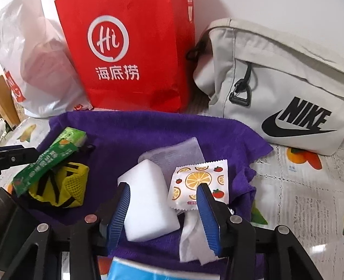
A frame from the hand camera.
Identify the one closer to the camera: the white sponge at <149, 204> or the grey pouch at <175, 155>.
white sponge
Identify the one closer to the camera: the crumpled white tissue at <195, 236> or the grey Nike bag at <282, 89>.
crumpled white tissue
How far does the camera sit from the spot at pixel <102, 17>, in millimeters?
194
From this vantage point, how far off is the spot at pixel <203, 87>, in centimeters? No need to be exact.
27
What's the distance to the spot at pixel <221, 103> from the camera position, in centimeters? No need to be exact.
25
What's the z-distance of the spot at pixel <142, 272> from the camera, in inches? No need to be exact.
4
